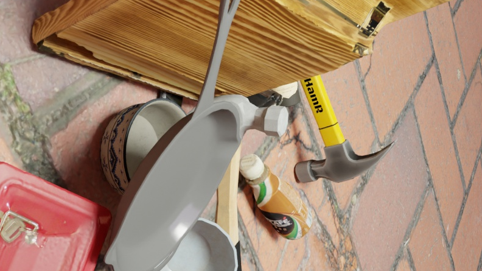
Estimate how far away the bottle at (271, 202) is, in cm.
81.0
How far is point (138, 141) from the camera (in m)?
0.582
